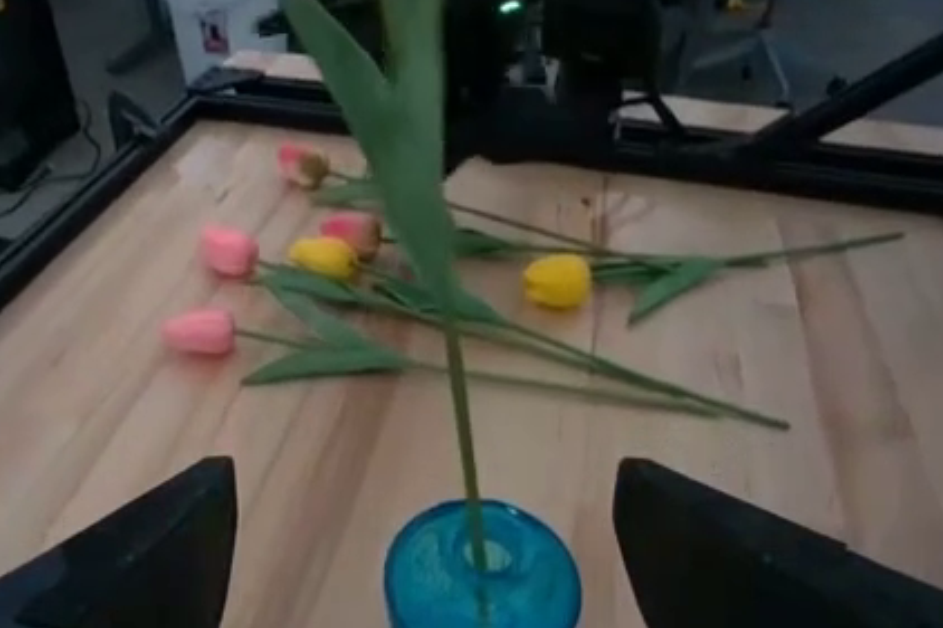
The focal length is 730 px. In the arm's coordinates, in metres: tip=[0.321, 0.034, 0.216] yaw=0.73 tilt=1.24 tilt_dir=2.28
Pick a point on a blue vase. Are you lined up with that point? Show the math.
Blue vase: at (483, 622)
Where the gripper would land, going straight down: below the picture
Offset right in the picture ≈ 0.033 m
Offset up in the picture ≈ 0.067 m
Picture right, in the arm's axes = (cos(yaw), sin(yaw)) = (cos(0.73), sin(0.73)) = (0.745, 0.667)
Picture up, in the arm's axes = (-sin(yaw), cos(yaw)) = (-0.667, 0.745)
Move = offset right * picture right + offset up * picture up = 0.033 * (0.745, 0.667) + 0.067 * (-0.667, 0.745) = (-0.020, 0.072) m
New position = tip + move = (0.321, 0.034) + (-0.020, 0.072) = (0.301, 0.106) m
Length of the move = sqrt((-0.020)^2 + 0.072^2) = 0.075 m
Lined up (within 0.02 m)? 0.075 >= 0.02, so no
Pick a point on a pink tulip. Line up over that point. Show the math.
Pink tulip: at (199, 331)
Where the gripper would land, going straight down: below the picture
Offset right in the picture ≈ -0.109 m
Offset up in the picture ≈ 0.287 m
Picture right, in the arm's axes = (cos(yaw), sin(yaw)) = (cos(0.73), sin(0.73)) = (0.745, 0.667)
Picture up, in the arm's axes = (-sin(yaw), cos(yaw)) = (-0.667, 0.745)
Move = offset right * picture right + offset up * picture up = -0.109 * (0.745, 0.667) + 0.287 * (-0.667, 0.745) = (-0.273, 0.141) m
New position = tip + move = (0.321, 0.034) + (-0.273, 0.141) = (0.048, 0.175) m
Length of the move = sqrt((-0.273)^2 + 0.141^2) = 0.307 m
Lined up before the move (within 0.02 m)? 0.307 >= 0.02, so no
